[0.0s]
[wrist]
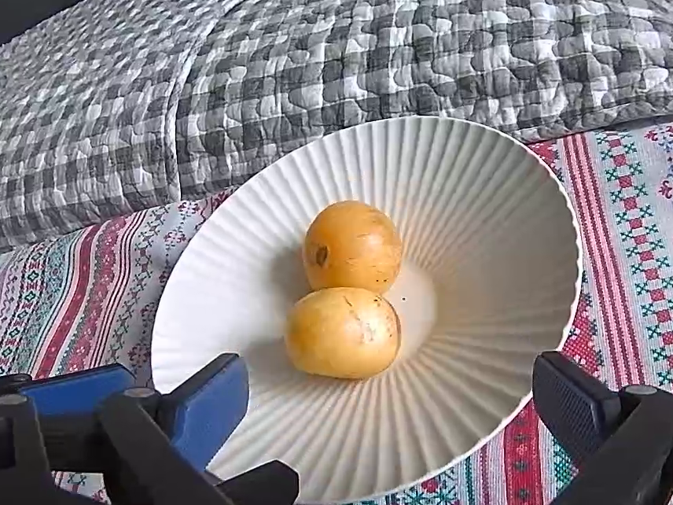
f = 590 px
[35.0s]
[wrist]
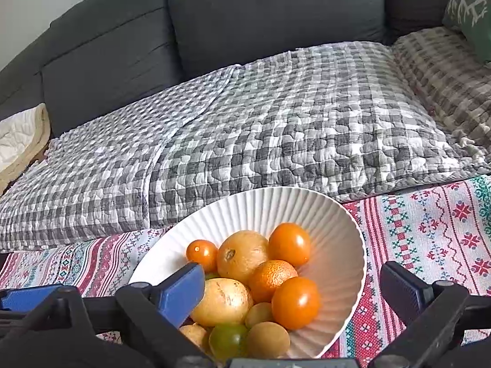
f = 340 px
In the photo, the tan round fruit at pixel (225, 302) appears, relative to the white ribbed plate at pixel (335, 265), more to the left.
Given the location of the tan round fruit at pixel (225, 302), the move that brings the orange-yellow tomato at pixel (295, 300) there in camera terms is 4.8 cm to the left, 0.9 cm down and 1.7 cm forward.
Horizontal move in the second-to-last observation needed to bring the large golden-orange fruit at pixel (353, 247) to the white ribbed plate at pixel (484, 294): right.
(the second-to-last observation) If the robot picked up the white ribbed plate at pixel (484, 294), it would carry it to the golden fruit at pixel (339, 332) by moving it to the left in the frame.
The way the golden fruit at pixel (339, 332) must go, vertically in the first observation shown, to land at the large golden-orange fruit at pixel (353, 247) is up.
